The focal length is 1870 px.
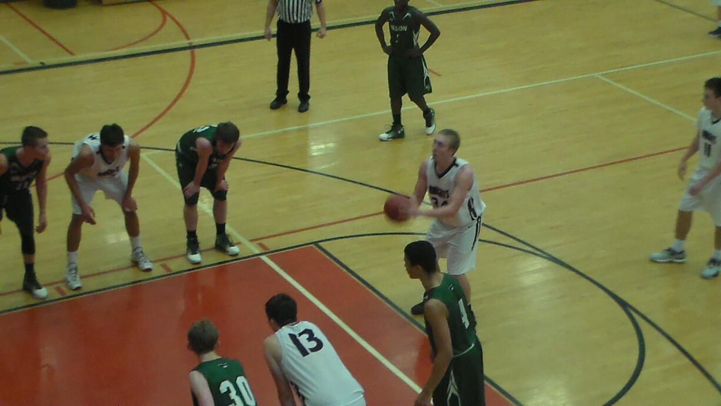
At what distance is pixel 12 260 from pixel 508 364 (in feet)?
16.3

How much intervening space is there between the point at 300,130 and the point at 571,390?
374 inches

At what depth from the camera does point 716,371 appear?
46.5ft

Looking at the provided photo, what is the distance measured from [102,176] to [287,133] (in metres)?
7.12

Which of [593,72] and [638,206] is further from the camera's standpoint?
[593,72]

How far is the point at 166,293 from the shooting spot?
15.9m

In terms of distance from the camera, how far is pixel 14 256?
16891 mm

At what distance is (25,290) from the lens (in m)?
15.8

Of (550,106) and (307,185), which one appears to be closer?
(307,185)

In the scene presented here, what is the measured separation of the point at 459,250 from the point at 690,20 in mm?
18472

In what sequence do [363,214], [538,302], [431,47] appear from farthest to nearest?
[431,47] > [363,214] > [538,302]

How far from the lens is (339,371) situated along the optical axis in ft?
34.8

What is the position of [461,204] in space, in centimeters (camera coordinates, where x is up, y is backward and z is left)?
(-1, -1379, -75)

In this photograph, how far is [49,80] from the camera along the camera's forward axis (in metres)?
25.0

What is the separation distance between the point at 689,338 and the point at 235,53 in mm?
13645

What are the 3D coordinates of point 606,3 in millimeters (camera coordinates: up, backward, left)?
(3525, -33125, -4348)

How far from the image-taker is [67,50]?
27.2 m

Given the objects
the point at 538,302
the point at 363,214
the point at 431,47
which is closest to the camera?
the point at 538,302

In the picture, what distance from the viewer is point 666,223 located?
60.8 ft

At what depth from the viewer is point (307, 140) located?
72.6ft

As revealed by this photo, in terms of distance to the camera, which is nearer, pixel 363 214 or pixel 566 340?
pixel 566 340

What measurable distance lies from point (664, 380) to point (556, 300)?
219 cm

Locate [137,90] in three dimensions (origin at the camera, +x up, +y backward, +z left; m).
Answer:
(1.48, -24.56, 2.93)
